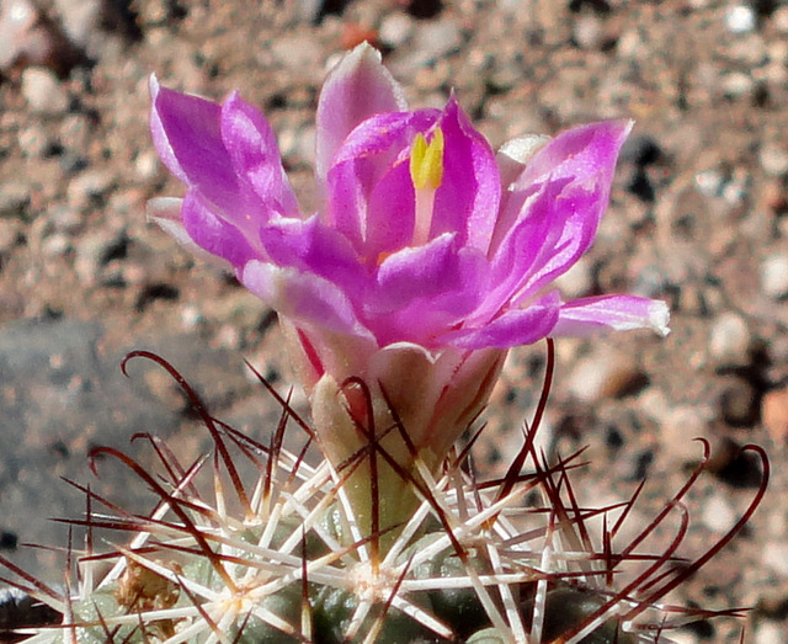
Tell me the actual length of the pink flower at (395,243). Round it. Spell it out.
Three centimetres.

